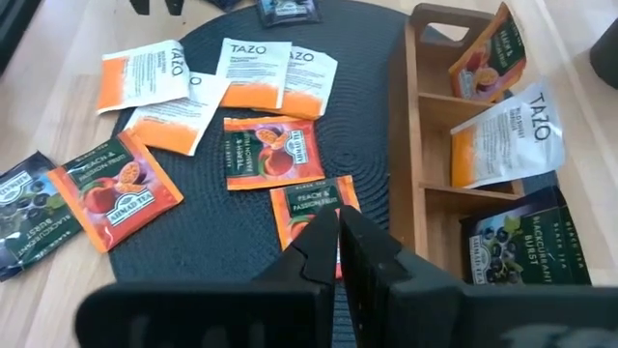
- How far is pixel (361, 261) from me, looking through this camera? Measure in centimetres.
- 8.0 centimetres
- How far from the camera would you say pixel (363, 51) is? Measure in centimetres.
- 32.3 centimetres
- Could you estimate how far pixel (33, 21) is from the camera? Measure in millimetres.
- 303 millimetres
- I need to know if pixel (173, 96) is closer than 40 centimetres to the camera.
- yes
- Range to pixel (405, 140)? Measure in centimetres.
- 23.4 centimetres
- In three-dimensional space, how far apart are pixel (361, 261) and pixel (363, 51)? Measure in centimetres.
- 28.8 centimetres
